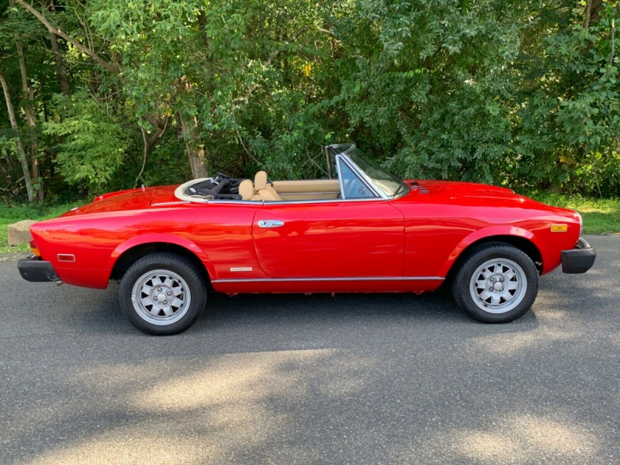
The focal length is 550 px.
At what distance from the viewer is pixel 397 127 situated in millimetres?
9383

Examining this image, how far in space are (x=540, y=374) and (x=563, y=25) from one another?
7.93m

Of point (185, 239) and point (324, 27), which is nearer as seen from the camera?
point (185, 239)

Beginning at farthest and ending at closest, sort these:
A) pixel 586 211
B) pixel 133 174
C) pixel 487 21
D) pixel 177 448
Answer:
pixel 133 174, pixel 586 211, pixel 487 21, pixel 177 448

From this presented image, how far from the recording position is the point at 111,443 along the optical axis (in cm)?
295

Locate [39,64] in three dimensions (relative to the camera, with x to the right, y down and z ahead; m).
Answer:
(-6.16, -3.81, 12.44)

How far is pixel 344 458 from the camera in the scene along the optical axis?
2775mm

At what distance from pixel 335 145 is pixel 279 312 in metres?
1.67

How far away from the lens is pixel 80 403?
3.37 metres

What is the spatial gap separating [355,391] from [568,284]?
10.2ft

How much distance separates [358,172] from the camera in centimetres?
457

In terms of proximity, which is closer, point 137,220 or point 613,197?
point 137,220

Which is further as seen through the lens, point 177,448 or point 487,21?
point 487,21

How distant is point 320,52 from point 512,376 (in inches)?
283

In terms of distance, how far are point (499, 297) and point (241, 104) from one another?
19.8 feet

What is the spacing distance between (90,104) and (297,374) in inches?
336

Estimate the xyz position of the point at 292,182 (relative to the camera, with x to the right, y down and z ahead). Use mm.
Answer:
(-189, -533, 5785)

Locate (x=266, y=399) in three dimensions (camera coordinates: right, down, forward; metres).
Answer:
(-0.27, 1.03, 3.36)

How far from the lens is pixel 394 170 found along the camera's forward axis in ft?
31.3

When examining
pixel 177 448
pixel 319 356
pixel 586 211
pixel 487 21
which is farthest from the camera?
pixel 586 211

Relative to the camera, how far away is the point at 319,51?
30.8 ft

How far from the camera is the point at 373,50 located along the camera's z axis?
9281 mm

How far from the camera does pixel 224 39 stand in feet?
27.5
